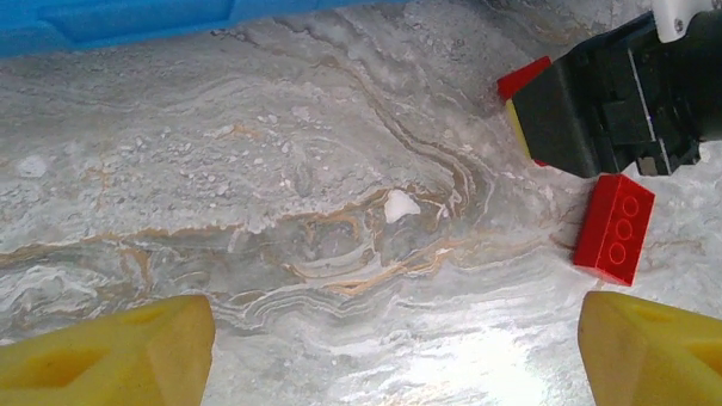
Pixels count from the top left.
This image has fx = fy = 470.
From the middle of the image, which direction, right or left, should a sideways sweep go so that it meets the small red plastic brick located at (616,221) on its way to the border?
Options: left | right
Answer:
right
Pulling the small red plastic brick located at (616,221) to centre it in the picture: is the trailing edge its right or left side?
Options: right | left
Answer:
right
